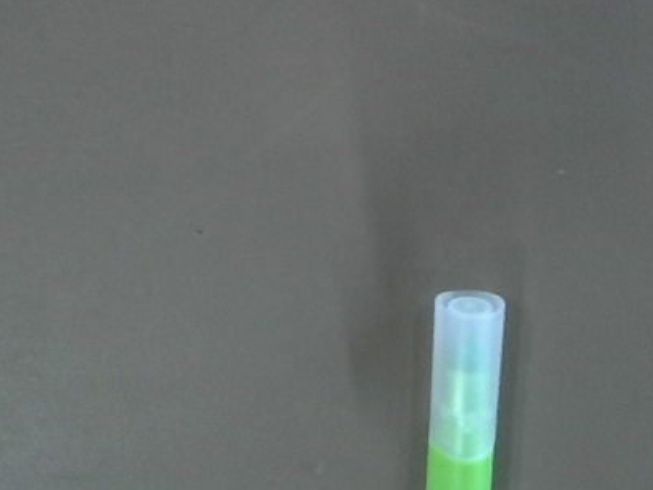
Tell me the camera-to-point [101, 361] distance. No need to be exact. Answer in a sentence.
Point [101, 361] has a depth from the camera of 18 centimetres.
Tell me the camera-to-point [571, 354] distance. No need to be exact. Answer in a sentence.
Point [571, 354] has a depth from the camera of 18 centimetres.
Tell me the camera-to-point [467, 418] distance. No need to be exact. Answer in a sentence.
Point [467, 418] has a depth from the camera of 17 centimetres.
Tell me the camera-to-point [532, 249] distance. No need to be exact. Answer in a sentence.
Point [532, 249] has a depth from the camera of 17 centimetres.
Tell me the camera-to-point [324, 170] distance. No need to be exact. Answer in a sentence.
Point [324, 170] has a depth from the camera of 17 centimetres.
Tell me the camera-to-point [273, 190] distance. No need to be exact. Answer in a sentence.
Point [273, 190] has a depth from the camera of 17 centimetres.
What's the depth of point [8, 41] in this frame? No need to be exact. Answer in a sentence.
Measured from the camera, point [8, 41] is 16 centimetres away.
